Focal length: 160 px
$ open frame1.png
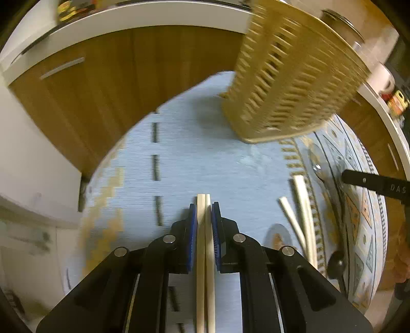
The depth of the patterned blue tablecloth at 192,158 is 0.152 m.
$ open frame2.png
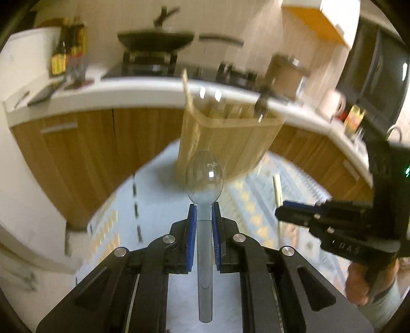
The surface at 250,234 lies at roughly 0.247 m from the camera.
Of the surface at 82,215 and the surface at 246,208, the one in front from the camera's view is the surface at 246,208.
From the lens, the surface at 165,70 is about 0.461 m away.
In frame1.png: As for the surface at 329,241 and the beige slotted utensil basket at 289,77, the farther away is the surface at 329,241.
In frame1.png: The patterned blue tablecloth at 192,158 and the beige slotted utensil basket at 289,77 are 0.113 m apart.
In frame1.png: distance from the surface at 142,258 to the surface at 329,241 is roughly 0.204 m
